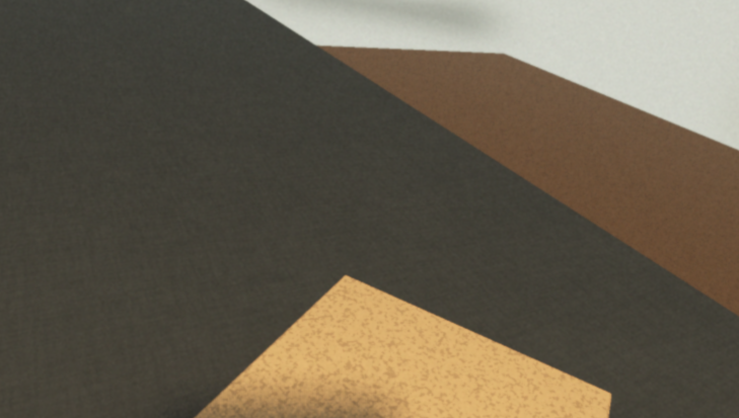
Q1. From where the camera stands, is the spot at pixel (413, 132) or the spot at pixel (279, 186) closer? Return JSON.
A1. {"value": "spot at pixel (279, 186)"}

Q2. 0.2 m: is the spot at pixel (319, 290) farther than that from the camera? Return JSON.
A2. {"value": true}

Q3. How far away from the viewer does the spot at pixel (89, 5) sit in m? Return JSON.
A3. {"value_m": 0.71}

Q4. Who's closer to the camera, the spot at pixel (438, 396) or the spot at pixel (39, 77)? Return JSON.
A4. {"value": "spot at pixel (438, 396)"}

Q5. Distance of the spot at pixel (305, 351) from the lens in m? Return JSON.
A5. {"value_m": 0.17}

